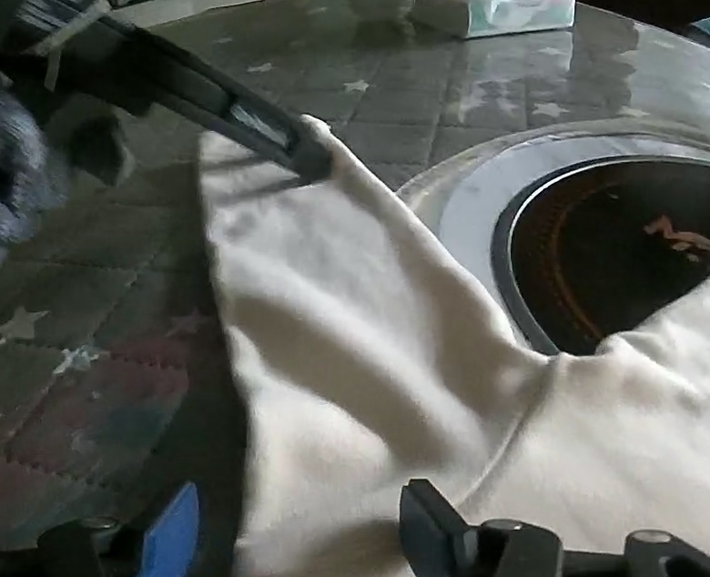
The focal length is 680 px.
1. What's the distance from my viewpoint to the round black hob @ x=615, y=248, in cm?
I'd estimate 29.7 cm.
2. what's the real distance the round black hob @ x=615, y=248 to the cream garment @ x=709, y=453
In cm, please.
I get 12.7 cm.
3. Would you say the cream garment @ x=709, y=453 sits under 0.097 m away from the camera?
No
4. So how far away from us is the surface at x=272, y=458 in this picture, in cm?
18.4 cm, roughly.
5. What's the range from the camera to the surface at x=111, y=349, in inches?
Somewhere near 9.6 in.
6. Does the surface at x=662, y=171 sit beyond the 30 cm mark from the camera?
Yes
